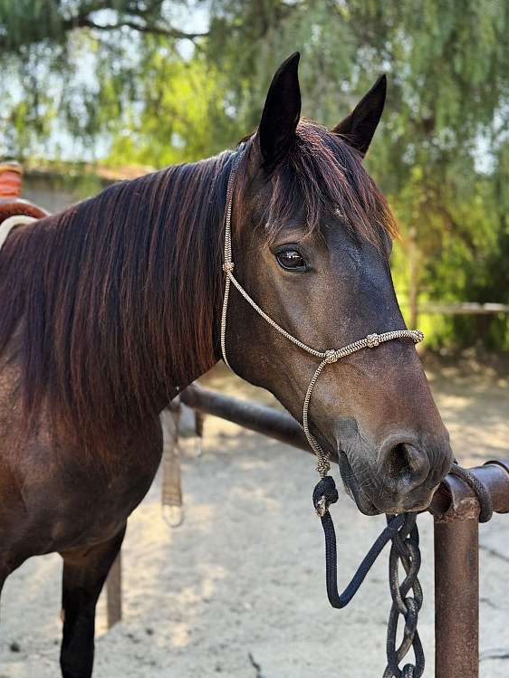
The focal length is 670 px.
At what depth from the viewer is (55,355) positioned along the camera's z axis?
57.2 inches

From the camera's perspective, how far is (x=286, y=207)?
115 centimetres

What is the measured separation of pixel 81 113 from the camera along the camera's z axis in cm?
569

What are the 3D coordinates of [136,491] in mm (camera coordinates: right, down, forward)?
(-279, 361, 1571)

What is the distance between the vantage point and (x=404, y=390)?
100 cm

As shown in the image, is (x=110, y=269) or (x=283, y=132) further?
(x=110, y=269)

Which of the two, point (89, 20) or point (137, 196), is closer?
point (137, 196)

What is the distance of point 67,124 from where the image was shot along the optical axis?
5700 millimetres

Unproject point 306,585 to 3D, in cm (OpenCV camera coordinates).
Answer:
(24, 114, 308)

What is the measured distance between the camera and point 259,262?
1198mm

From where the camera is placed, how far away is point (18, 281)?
5.03 ft

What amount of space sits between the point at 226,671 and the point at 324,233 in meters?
1.87

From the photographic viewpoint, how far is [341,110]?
4692 millimetres

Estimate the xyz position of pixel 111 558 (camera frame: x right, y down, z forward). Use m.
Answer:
(-0.37, 0.58, 1.75)

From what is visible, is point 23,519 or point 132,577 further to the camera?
point 132,577

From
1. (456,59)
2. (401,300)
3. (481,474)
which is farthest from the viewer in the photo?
(401,300)

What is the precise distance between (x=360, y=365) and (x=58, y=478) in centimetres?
74

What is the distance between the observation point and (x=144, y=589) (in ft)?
10.3

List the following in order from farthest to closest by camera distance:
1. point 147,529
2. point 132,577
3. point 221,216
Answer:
1. point 147,529
2. point 132,577
3. point 221,216

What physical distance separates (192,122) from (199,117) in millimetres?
89

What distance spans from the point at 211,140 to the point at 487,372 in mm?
5518

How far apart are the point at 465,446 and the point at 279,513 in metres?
2.02

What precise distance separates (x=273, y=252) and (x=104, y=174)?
21.7 ft
